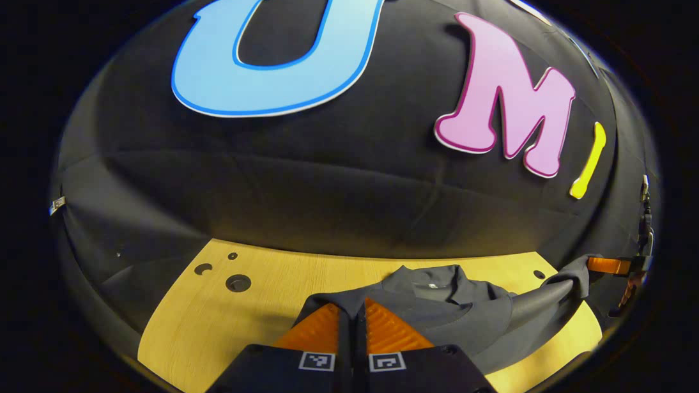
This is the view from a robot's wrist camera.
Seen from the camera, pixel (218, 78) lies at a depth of 185 mm.
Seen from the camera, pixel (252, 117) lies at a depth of 228 mm.
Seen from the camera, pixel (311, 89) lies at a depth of 216 mm.
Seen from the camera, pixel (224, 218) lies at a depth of 362 mm.
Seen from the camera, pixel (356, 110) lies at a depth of 240 mm.
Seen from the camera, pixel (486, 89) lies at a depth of 209 mm.
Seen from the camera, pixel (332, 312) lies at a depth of 109 mm.
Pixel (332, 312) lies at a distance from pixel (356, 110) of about 245 mm.
